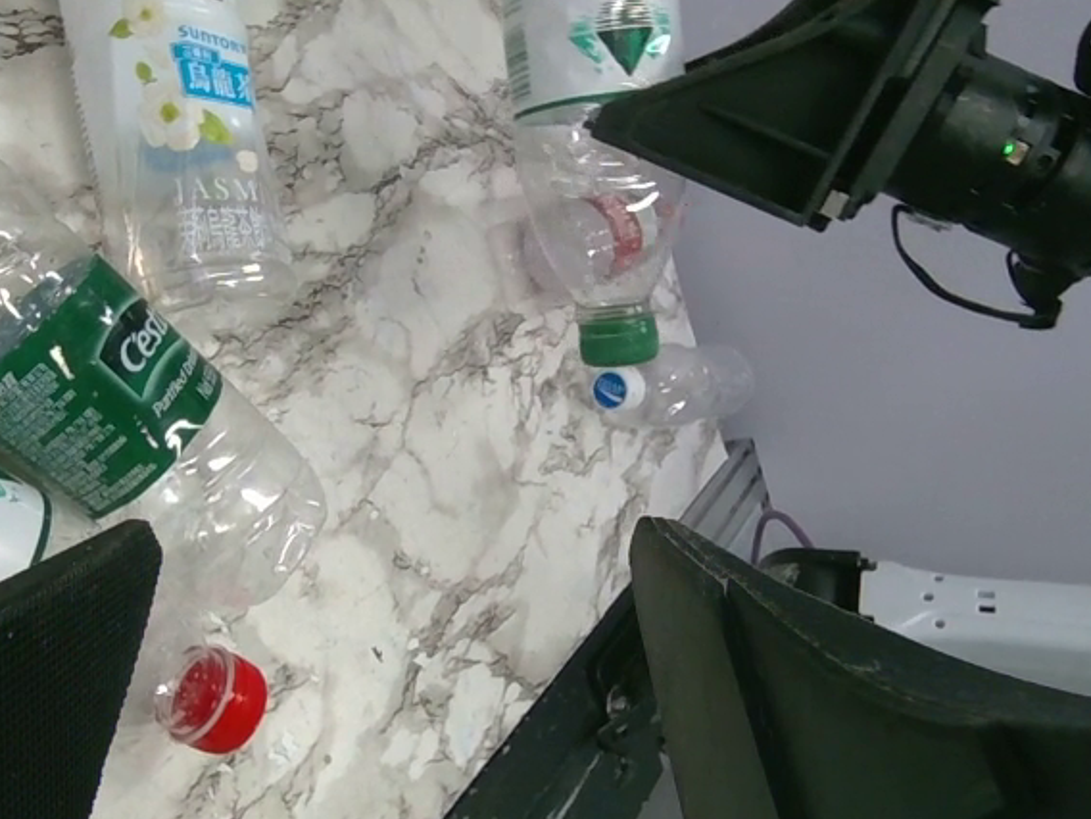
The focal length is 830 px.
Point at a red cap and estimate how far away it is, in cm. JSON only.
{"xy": [218, 708], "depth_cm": 26.4}
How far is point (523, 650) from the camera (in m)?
0.484
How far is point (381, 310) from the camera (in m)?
0.429
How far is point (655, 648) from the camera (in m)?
0.137
